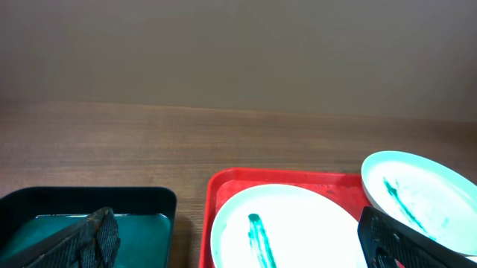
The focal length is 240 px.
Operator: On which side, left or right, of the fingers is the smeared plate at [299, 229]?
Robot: right
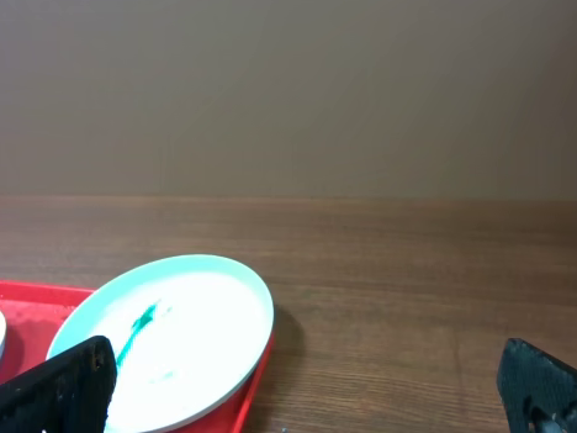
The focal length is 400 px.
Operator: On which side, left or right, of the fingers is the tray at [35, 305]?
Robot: left
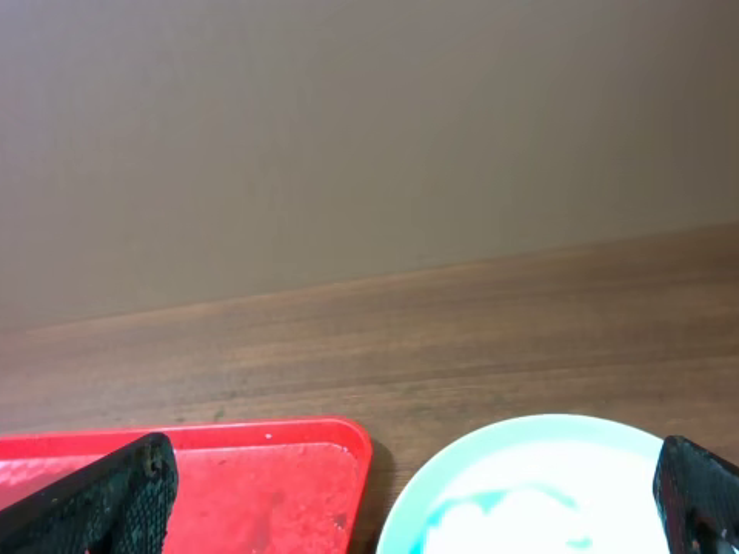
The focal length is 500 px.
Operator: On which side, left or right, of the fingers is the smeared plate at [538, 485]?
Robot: right
